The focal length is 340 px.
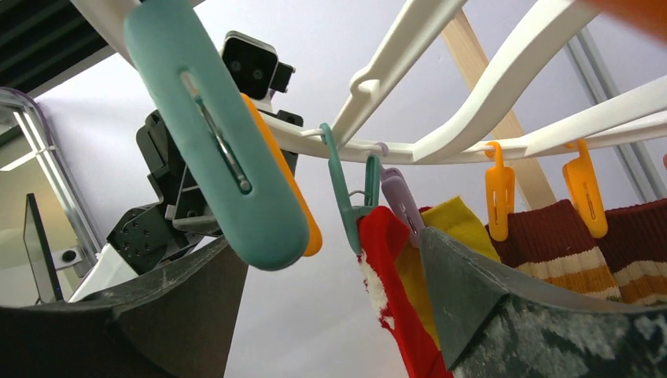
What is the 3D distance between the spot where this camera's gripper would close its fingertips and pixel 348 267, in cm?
54.6

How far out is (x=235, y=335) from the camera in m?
0.716

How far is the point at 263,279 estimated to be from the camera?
0.703 m

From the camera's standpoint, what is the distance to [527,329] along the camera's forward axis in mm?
66

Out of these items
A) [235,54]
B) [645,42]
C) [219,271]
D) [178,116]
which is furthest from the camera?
[645,42]

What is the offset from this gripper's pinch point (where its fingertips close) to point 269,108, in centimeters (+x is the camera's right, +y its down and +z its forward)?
(-5.6, -9.0, 13.8)

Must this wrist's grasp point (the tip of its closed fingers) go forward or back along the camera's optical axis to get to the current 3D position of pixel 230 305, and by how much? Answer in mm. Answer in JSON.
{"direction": "back", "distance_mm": 27}

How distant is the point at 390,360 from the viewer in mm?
677

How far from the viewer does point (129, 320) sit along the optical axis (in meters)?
0.064

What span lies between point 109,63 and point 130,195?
28.5 cm

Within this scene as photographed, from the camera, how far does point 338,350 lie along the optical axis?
0.689 metres

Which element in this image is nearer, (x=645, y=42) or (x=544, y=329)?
(x=544, y=329)

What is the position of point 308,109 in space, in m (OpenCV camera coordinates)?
(-0.055, -0.163, 0.664)

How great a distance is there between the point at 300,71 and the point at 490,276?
2.102 feet

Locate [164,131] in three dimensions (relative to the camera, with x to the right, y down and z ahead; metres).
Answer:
(-0.158, -0.057, 0.310)

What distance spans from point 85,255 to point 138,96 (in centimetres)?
35.6

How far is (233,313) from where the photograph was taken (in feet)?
0.410

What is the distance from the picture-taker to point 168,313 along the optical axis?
0.078m

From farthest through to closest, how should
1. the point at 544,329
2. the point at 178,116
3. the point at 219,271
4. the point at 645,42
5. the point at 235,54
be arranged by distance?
the point at 645,42 → the point at 235,54 → the point at 219,271 → the point at 178,116 → the point at 544,329

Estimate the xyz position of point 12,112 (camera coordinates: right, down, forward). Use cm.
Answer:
(-67.8, -16.9, 70.3)

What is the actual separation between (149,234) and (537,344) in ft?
1.087

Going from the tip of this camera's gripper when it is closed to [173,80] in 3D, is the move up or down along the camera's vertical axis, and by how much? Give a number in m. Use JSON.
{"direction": "up", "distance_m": 0.047}

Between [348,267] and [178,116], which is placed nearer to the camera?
[178,116]

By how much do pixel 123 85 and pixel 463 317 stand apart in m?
0.829

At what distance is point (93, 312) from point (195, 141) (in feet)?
0.146

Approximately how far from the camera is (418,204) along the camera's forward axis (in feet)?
2.152

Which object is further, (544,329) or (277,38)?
(277,38)
